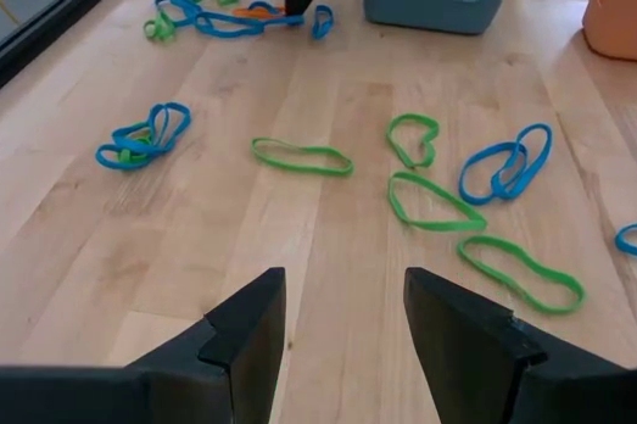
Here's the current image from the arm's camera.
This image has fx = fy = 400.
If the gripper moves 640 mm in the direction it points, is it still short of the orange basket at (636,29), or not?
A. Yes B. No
B
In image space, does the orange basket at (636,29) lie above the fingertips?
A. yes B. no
A
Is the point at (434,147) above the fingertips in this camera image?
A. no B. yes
B
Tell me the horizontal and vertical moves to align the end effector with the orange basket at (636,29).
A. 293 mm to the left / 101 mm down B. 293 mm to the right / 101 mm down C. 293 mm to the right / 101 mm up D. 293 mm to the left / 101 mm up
C
